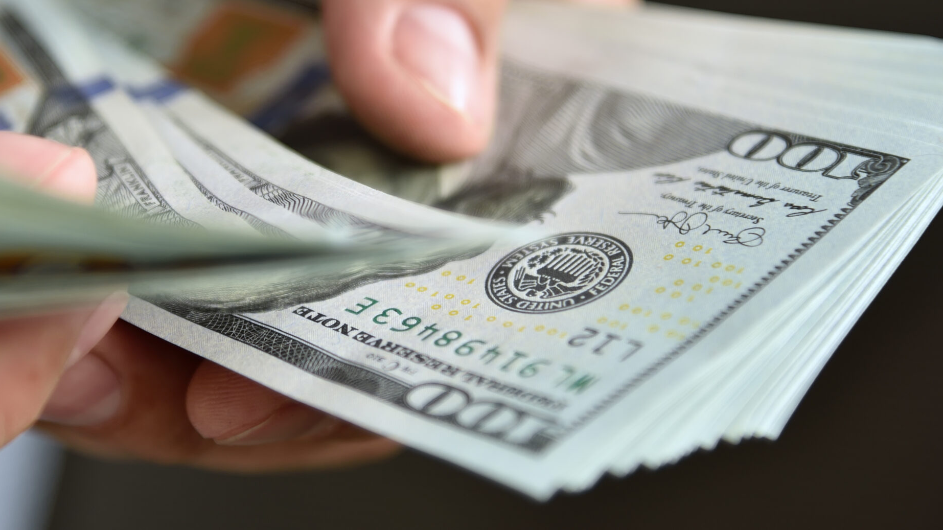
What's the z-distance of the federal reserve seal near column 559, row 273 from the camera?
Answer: 14.1 centimetres
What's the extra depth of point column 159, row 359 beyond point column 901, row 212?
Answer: 2.2 centimetres
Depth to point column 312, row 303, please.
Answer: 14.0 centimetres
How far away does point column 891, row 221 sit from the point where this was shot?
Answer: 13.5 centimetres
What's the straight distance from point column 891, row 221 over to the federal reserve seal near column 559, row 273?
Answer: 3.9 centimetres
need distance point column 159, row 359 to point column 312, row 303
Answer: 2.9 centimetres
